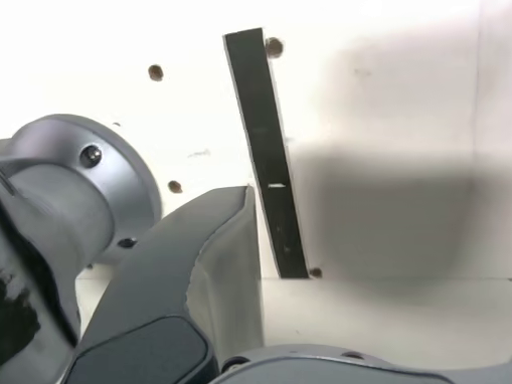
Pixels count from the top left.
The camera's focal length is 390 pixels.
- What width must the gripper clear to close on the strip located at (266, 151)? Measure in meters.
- In reality, the strip located at (266, 151) is 0.020 meters wide.
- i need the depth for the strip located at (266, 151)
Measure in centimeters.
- In camera coordinates, the strip located at (266, 151) has a depth of 21.3 centimeters.
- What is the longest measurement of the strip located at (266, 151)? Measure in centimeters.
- A ruler laid along the strip located at (266, 151) would read about 14.8 centimeters.
